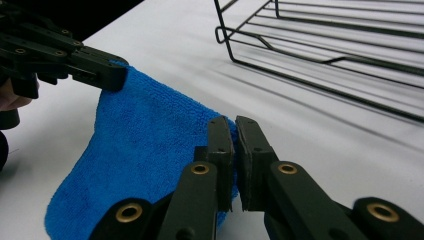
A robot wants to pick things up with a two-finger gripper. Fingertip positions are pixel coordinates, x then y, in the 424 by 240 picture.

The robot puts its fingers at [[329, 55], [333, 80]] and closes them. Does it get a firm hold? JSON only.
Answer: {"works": true}

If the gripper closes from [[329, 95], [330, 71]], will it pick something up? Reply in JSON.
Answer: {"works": false, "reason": "finger_hits_object"}

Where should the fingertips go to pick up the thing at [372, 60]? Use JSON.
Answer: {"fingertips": [[347, 86], [349, 51]]}

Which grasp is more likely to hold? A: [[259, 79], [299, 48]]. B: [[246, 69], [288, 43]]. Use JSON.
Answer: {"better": "B", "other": "misses"}

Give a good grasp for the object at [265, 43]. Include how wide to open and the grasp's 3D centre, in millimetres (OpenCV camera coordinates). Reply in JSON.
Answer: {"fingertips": [[266, 65], [269, 41]], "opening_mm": 43, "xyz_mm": [63, -75, 244]}

